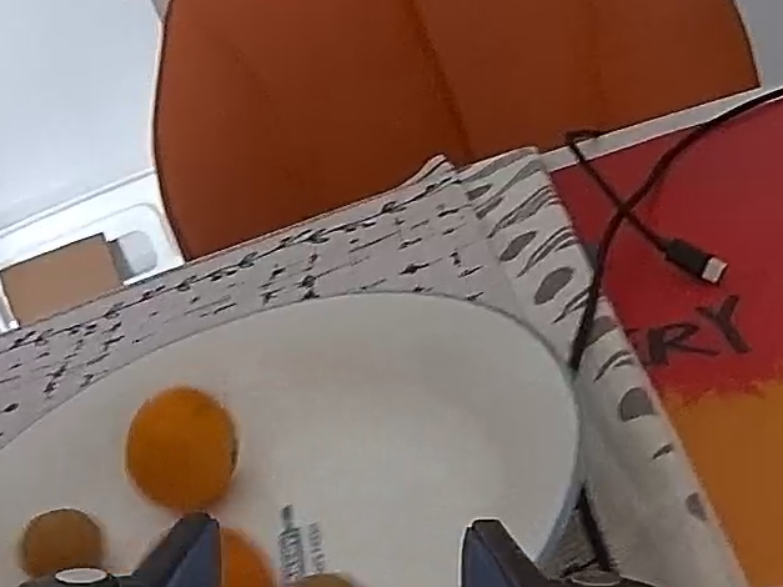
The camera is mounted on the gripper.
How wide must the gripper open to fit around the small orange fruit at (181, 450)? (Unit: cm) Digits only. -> 3.6
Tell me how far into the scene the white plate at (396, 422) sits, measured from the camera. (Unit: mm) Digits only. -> 283
